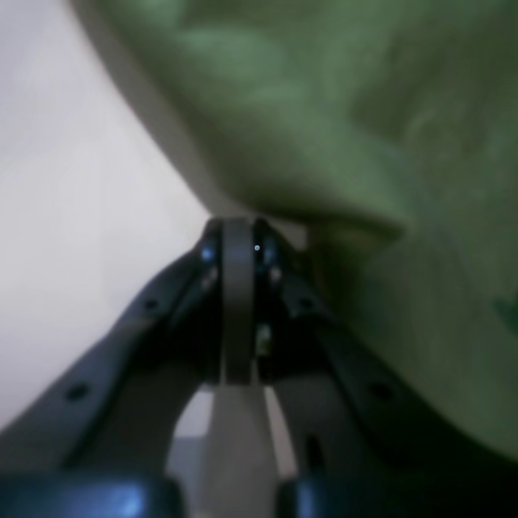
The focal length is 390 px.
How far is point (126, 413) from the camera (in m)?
0.067
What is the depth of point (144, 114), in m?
0.120
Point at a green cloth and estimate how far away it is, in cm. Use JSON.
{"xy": [385, 123], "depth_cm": 14.1}
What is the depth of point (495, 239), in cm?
15.2
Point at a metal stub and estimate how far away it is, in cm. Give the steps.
Pixel: (237, 263)
Edge pixels: (237, 218), (237, 383)
Span in the image = 383 - 218 = 165 px
Actual span ≈ 4.4 cm
Distance from the camera = focal length × actual span / span in the image = 390 × 4.4 / 165 = 10.4 cm
